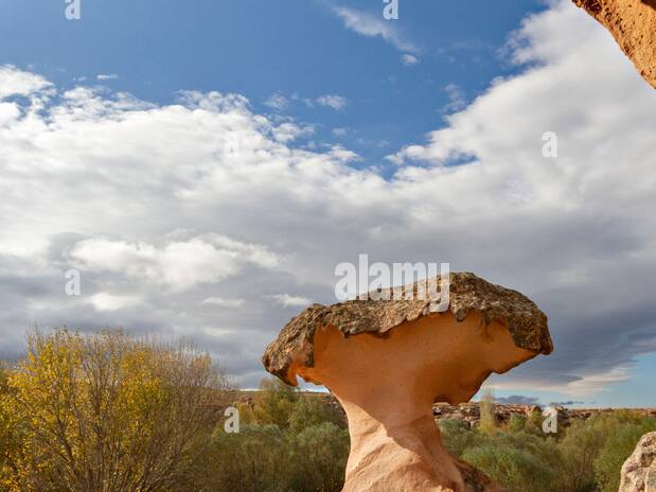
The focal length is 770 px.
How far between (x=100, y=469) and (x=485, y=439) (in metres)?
11.3

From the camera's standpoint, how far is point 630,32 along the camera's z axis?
274 cm

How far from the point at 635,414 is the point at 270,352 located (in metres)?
17.7

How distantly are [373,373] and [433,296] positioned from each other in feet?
5.21

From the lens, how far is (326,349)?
12.1m

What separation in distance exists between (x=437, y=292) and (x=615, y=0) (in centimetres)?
900

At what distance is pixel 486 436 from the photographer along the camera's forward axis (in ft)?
72.2

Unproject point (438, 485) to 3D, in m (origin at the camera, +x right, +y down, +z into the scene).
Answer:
(1.63, 3.54, 11.01)

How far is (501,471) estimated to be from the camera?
16591mm

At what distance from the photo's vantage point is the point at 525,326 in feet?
36.7

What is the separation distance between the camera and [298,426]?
2353cm

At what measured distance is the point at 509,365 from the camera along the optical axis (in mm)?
11615

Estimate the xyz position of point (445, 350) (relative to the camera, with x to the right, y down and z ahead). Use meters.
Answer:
(1.81, 1.61, 11.61)

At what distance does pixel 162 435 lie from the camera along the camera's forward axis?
1500cm

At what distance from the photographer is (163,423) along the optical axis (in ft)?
49.4

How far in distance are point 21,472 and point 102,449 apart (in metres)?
1.37

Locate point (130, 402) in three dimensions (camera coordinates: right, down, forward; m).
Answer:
(-3.60, 2.92, 14.36)
